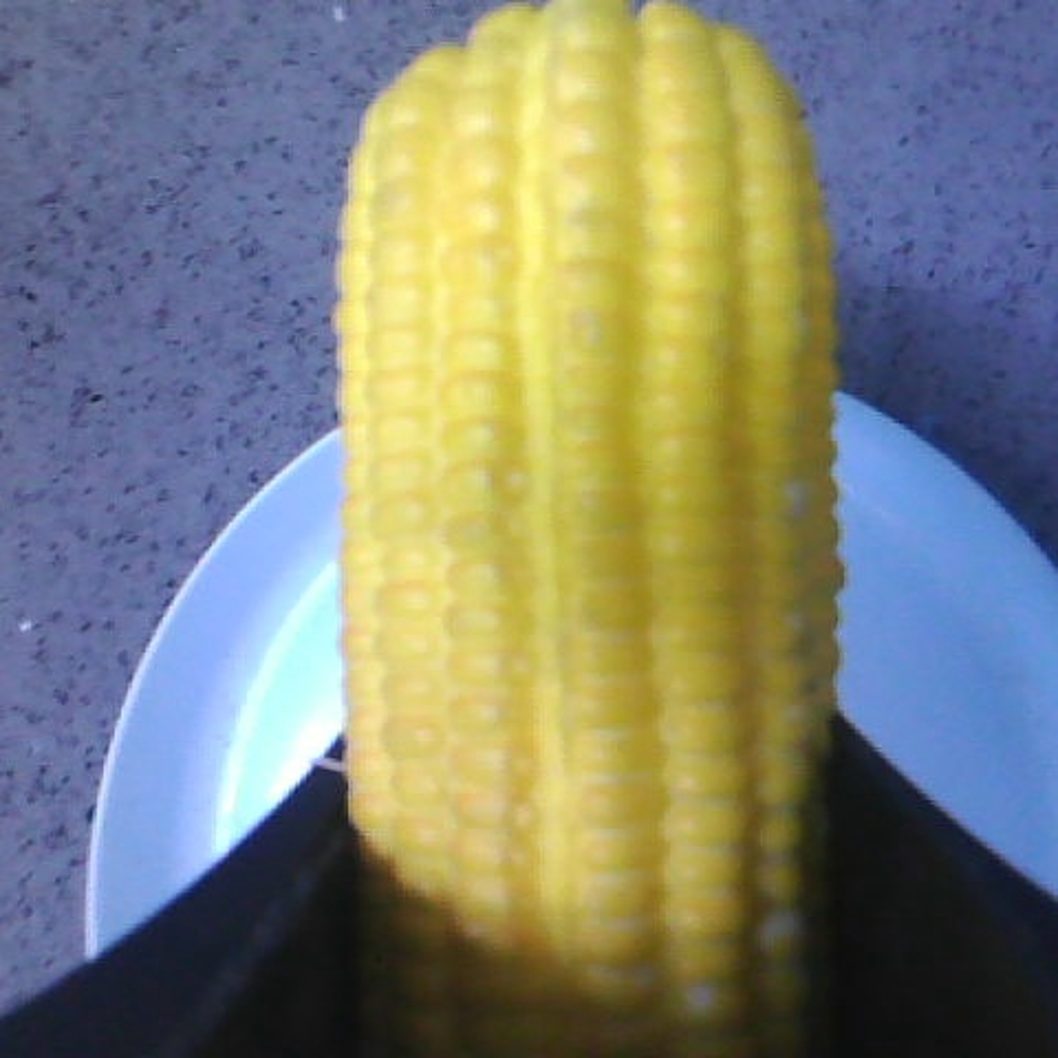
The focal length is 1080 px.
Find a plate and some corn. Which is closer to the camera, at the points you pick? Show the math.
Plate: at (975, 677), depth ≈ 19.3 cm
Corn: at (585, 320), depth ≈ 8.4 cm
Compare the depths: 8.4 < 19.3
Closer to the camera: corn
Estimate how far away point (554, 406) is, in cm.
8.4
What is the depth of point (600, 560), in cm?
8.2
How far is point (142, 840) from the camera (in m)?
0.206
